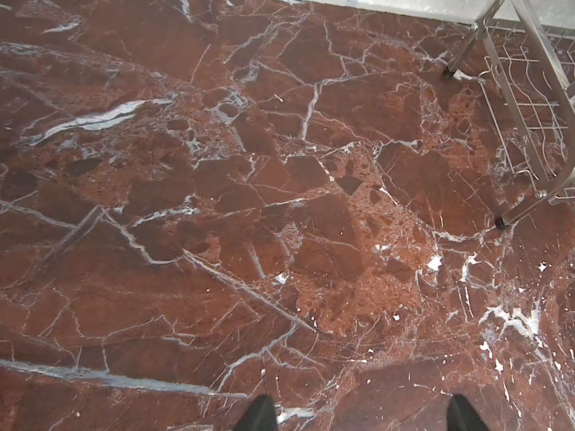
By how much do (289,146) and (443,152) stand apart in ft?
0.673

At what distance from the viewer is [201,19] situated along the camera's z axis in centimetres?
46.0

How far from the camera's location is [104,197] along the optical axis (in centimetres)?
36.5

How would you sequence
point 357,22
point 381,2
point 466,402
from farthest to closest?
point 381,2 → point 357,22 → point 466,402

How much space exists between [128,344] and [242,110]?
242 millimetres

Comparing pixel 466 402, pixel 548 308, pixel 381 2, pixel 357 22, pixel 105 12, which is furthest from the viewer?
pixel 381 2

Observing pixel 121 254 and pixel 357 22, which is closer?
pixel 121 254

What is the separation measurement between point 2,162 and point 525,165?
585 mm

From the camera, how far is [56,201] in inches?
14.11

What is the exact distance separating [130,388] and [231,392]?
74mm

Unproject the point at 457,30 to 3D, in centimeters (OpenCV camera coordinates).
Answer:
(27.9, -28.5, 53.5)

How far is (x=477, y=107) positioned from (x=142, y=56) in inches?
17.10

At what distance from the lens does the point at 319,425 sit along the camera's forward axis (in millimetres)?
313

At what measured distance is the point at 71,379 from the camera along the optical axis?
0.311 m

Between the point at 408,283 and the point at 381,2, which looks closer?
the point at 408,283

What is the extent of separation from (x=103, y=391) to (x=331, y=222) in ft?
0.760

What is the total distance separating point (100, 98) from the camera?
1.313 feet

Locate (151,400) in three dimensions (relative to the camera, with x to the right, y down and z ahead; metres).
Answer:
(-0.101, 0.135, 0.310)

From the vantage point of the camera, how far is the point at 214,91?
1.394 feet

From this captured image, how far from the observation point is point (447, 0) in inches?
21.50

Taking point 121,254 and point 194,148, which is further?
point 194,148

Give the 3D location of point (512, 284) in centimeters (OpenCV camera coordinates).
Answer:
(27.3, 7.9, 38.2)

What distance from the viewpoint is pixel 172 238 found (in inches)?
14.12
